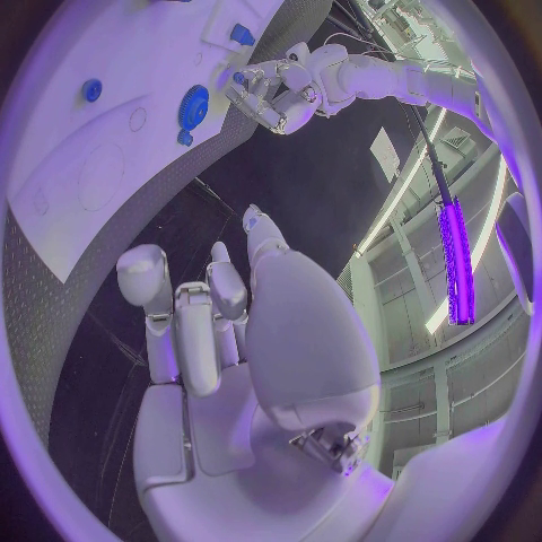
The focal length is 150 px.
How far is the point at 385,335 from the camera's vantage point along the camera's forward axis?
6.937 ft

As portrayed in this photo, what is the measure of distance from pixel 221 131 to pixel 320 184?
31.47 inches

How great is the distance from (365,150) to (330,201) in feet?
1.353

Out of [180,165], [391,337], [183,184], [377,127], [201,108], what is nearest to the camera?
[201,108]

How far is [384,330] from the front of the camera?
7.089ft

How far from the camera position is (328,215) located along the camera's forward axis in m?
1.009

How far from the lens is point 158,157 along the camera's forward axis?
170 millimetres

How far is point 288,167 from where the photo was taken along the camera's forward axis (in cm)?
90.9

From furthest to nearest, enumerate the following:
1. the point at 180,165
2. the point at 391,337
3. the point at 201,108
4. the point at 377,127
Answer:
1. the point at 391,337
2. the point at 377,127
3. the point at 180,165
4. the point at 201,108

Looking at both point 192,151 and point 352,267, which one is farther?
point 352,267

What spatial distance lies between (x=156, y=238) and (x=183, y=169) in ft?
1.789

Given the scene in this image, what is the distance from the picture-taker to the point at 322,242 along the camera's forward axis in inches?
42.86

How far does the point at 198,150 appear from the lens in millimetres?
276

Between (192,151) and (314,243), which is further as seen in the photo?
(314,243)

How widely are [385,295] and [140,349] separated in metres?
3.493

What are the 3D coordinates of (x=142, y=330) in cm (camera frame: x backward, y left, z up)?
(-53.1, 55.0, -21.6)

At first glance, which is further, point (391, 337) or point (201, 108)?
point (391, 337)

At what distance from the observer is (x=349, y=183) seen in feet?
2.989

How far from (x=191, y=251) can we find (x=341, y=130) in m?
1.126

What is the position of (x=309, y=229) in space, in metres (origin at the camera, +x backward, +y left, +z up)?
(-1.061, -0.321, 0.234)

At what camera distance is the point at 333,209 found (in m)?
0.990

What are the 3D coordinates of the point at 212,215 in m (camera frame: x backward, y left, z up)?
(-0.903, 0.333, 0.278)

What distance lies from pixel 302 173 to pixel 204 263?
2.491 ft
